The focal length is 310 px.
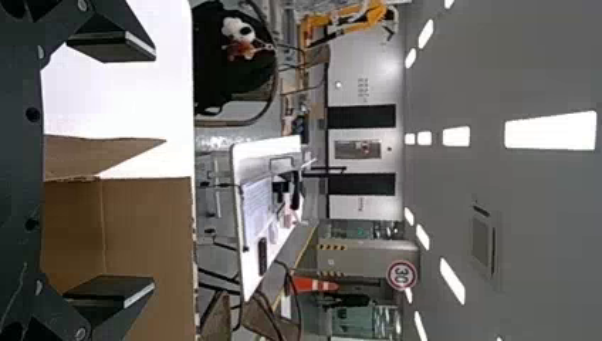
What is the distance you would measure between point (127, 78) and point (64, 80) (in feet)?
0.309

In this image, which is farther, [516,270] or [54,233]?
[516,270]

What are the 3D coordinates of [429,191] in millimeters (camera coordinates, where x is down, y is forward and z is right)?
(476, 6683, 2791)

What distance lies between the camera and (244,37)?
1.082 m

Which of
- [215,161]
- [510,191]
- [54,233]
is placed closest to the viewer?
[54,233]

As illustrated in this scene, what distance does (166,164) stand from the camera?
512 mm

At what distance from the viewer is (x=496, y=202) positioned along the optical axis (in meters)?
3.566

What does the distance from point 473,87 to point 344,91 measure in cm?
572.0

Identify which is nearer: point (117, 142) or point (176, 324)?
point (117, 142)

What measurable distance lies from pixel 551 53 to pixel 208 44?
9.624 feet

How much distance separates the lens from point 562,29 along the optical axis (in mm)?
2464

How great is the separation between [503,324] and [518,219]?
1.263 metres

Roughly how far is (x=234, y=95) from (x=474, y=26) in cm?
428.8

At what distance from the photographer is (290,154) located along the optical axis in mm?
1541

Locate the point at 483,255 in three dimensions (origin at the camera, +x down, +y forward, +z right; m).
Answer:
(1.082, 3.843, 2.294)

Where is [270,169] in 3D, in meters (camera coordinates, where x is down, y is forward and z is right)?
(0.002, 1.454, -0.146)

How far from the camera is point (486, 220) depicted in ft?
12.451

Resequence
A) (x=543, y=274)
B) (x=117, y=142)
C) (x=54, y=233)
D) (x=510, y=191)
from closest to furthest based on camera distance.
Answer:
(x=117, y=142), (x=54, y=233), (x=543, y=274), (x=510, y=191)

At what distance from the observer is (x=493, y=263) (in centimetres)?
362.3

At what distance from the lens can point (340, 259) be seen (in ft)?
26.496

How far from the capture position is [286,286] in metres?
4.900

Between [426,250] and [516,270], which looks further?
[426,250]

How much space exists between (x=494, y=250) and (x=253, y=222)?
137.07 inches
